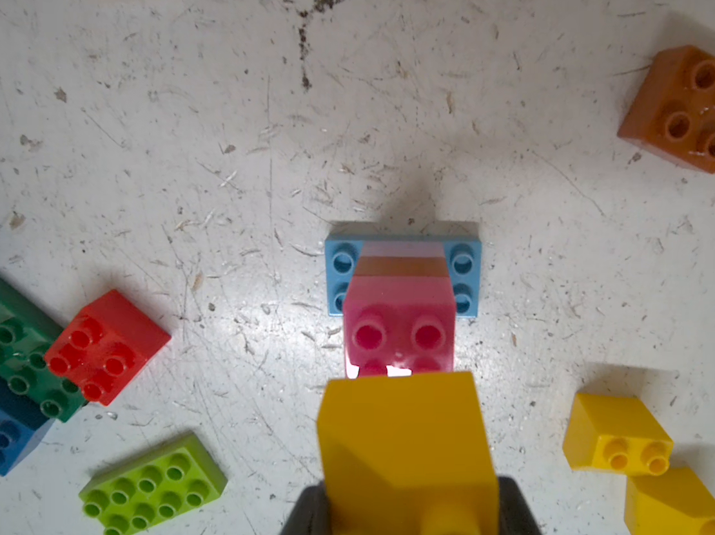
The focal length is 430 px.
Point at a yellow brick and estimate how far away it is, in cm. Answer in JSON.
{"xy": [619, 439], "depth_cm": 18.1}
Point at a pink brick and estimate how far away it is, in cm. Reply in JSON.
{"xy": [400, 313], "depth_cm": 12.9}
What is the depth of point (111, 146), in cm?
17.4
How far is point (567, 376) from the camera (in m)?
0.205
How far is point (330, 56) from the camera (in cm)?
16.7
